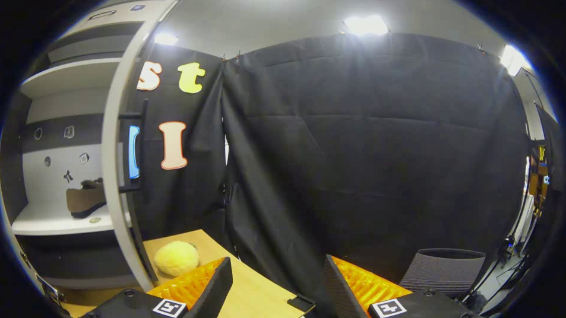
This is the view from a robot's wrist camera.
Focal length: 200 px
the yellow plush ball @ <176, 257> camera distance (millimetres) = 511
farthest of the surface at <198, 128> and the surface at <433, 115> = surface at <198, 128>
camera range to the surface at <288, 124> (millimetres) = 918
